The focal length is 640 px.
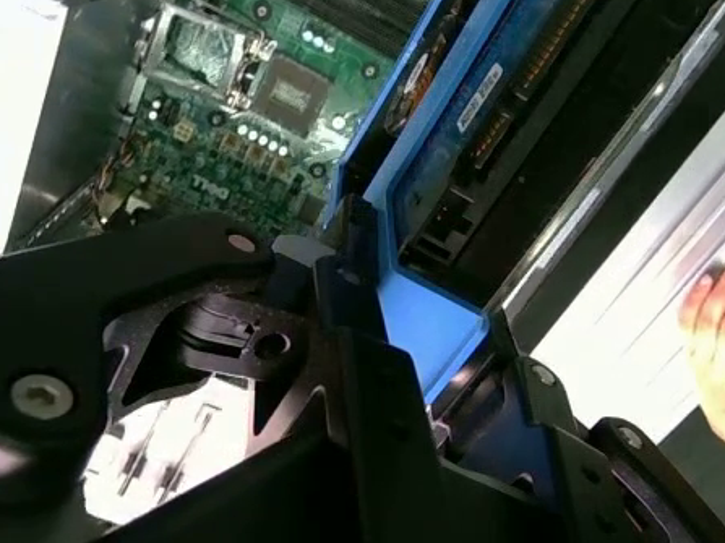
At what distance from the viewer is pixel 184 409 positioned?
55.6cm

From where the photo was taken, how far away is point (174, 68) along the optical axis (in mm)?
413

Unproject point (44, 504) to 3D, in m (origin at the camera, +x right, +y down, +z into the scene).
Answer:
(-0.034, 0.025, 0.066)

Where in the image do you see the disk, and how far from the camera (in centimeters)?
(501, 104), 12.8 centimeters

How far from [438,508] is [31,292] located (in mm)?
56

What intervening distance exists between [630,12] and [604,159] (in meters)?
0.027

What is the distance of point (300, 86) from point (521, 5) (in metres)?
0.307

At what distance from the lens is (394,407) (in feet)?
0.283

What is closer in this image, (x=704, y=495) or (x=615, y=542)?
(x=615, y=542)

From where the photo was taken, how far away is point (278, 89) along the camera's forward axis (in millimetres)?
422

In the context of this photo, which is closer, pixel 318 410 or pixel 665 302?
pixel 318 410

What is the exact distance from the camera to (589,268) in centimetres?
30.3

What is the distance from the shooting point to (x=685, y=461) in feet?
4.916

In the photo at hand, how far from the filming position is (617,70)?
122 mm

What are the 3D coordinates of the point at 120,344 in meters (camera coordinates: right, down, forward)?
(-0.034, 0.010, 0.089)

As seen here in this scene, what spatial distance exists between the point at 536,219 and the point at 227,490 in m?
0.089

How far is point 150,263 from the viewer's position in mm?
95

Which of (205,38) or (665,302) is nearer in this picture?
(205,38)
